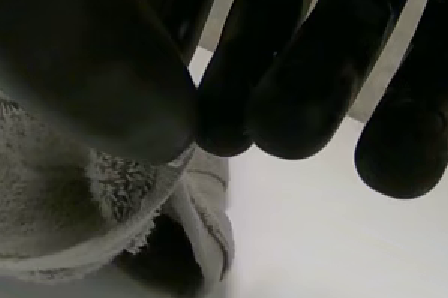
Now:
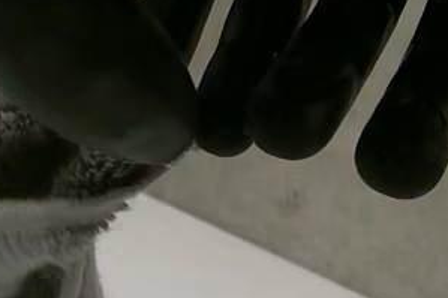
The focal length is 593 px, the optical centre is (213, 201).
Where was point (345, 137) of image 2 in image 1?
out of view
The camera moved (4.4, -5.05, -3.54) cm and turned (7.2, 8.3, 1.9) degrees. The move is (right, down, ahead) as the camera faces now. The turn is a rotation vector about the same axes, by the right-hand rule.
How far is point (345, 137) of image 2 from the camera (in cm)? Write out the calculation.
Match in image 1: out of view, so can't triangulate
Depth ≈ 69.0 cm
